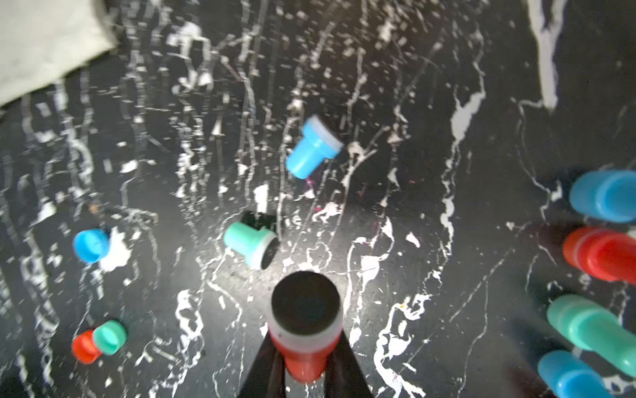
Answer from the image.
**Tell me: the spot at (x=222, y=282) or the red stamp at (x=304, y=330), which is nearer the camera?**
the red stamp at (x=304, y=330)

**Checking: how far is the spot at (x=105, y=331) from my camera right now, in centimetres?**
about 20 centimetres

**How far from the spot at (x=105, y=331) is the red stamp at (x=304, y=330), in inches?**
about 10 inches

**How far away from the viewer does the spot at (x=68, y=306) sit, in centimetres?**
about 21 centimetres

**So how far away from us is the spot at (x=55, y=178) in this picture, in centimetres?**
about 19 centimetres

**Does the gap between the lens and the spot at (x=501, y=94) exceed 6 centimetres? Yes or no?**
yes

